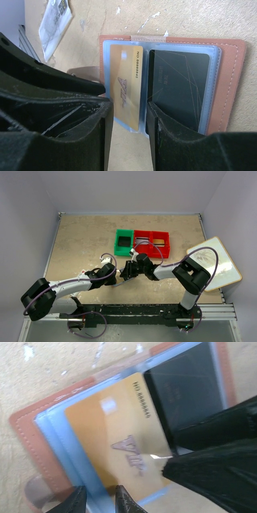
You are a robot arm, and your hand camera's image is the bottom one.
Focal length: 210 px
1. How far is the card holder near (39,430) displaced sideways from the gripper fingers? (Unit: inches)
1.5 in to the left.
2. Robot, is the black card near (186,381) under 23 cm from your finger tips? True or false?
True.
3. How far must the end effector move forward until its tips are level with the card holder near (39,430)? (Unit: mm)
22 mm.
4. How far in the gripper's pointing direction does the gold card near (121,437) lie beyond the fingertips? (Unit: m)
0.023 m.
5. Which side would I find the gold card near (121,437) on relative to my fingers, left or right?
Right.
